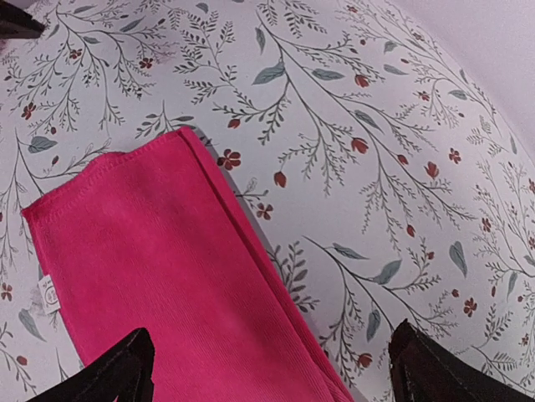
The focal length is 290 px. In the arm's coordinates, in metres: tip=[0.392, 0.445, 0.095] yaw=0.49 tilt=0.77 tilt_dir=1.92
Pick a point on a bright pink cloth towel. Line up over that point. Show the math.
Bright pink cloth towel: at (147, 242)
Spot straight below the gripper: (256, 323)
Offset right in the picture ~ -0.071 m
Offset up in the picture ~ 0.050 m
Picture right, in the arm's axes = (cos(yaw), sin(yaw)) = (cos(0.49), sin(0.49)) = (0.882, 0.471)
Picture up, in the arm's axes = (-sin(yaw), cos(yaw)) = (-0.471, 0.882)
Move = offset right * picture right + offset up * picture up = -0.071 * (0.882, 0.471) + 0.050 * (-0.471, 0.882) = (-0.086, 0.011) m
Target = tip + move = (0.392, 0.445) + (-0.086, 0.011) = (0.306, 0.456) m
Distance to move = sqrt((-0.086)**2 + 0.011**2) = 0.087 m
Lined up to begin with (within 0.02 m)? 0.087 >= 0.02, so no
